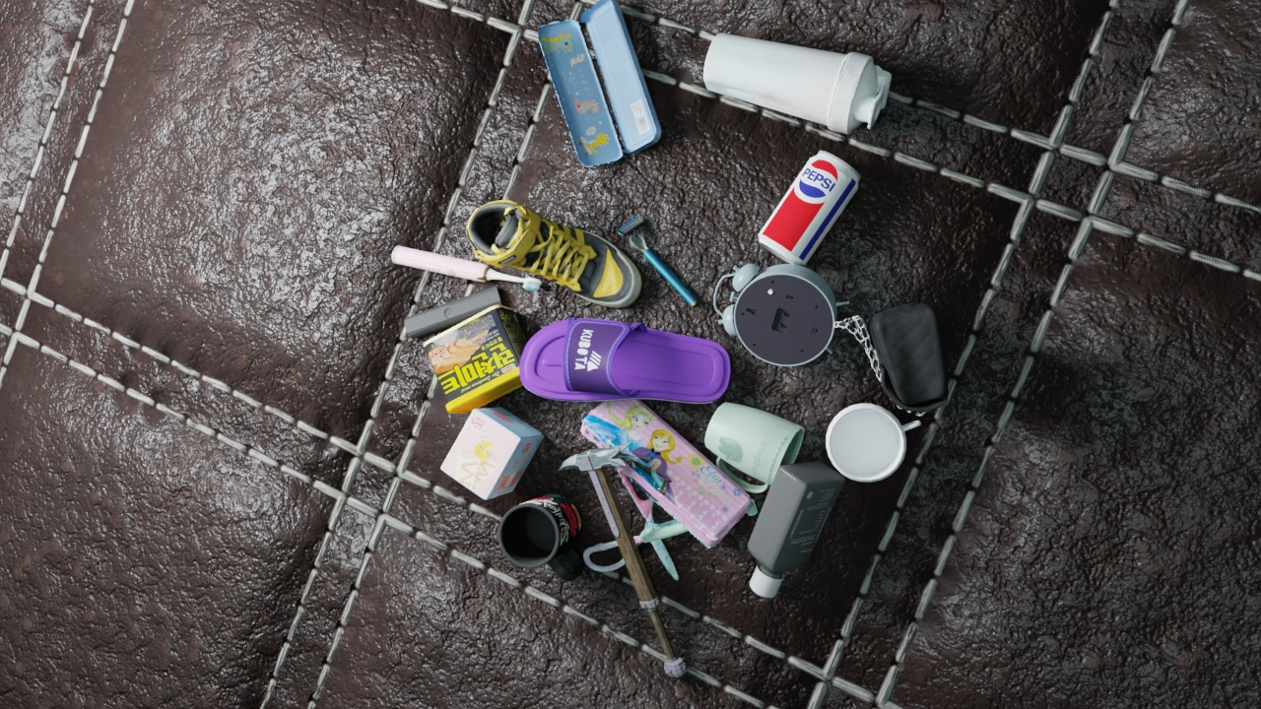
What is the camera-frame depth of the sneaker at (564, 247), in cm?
117.1
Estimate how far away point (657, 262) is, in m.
1.177
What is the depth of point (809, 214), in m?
1.082
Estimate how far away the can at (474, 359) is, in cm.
121.8
